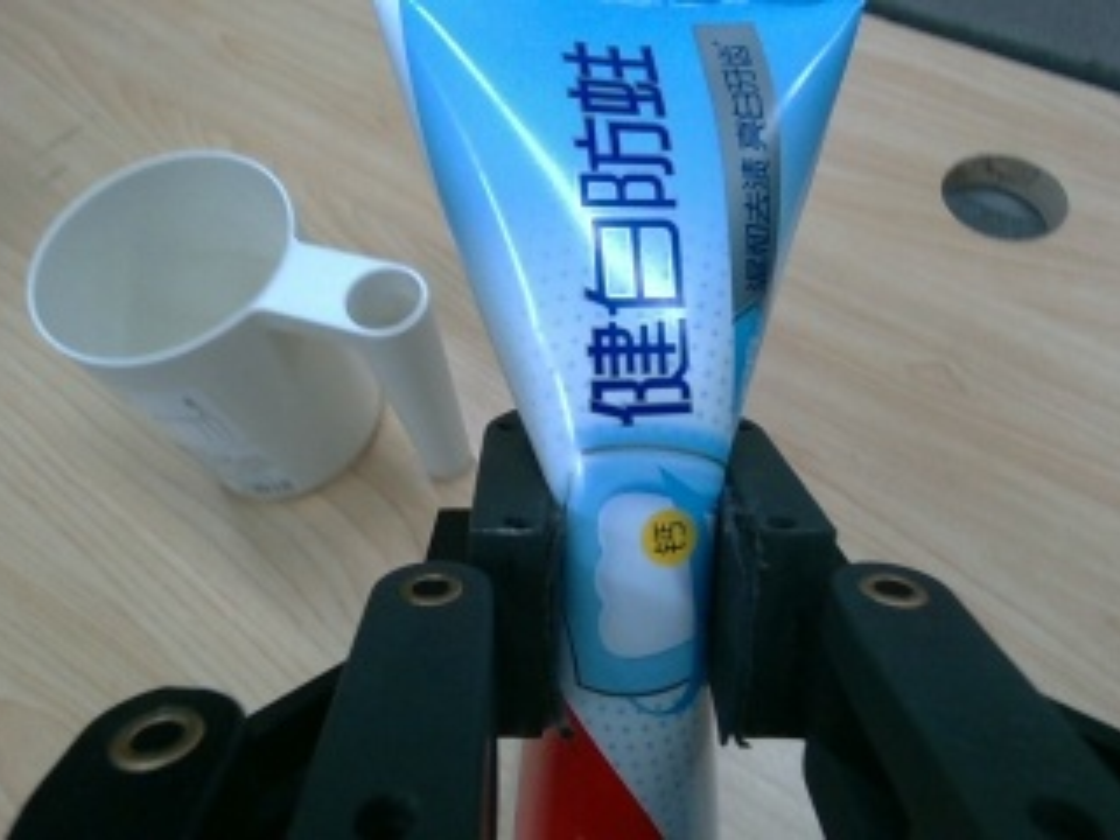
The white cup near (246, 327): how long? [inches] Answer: That's around 5.6 in.
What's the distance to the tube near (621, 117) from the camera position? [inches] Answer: Approximately 3.3 in.
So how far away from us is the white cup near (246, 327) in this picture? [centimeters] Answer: Somewhere near 19.4 cm.
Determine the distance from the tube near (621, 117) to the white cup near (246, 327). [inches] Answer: Around 5.5 in, point to point.
